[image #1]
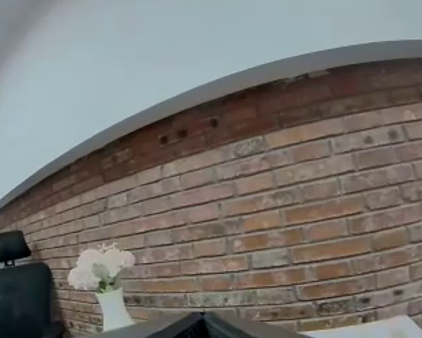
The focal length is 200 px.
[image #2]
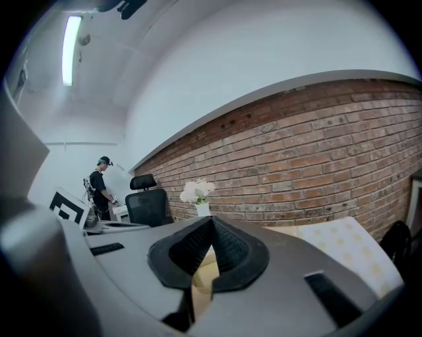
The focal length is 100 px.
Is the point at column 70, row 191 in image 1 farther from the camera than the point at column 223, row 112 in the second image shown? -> yes
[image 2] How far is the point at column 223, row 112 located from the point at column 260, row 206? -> roughly 26.1 inches
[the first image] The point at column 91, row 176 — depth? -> roughly 34.9 inches
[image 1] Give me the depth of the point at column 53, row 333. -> roughly 20.1 inches
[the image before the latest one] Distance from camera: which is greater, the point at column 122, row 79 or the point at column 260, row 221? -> the point at column 122, row 79
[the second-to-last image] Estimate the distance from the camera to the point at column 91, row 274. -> roughly 13.0 inches
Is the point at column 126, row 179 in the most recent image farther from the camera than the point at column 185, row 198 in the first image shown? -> yes
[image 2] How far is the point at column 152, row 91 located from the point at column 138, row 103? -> roughly 24.3 inches
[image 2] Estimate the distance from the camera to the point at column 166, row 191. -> roughly 46.8 inches
